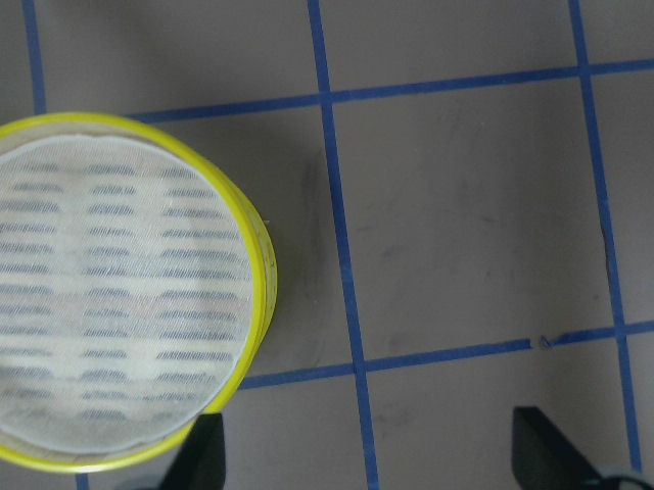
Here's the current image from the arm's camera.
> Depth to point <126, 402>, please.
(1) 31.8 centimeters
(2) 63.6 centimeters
1
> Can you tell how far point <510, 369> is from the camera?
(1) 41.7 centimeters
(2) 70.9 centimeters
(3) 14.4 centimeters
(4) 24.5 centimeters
1
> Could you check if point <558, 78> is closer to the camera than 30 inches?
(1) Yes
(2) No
1
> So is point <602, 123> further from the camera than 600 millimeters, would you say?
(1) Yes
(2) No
2
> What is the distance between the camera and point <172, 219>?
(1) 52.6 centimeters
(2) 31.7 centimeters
2
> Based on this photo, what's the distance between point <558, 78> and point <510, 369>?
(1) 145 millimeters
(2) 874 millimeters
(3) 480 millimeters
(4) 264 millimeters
4
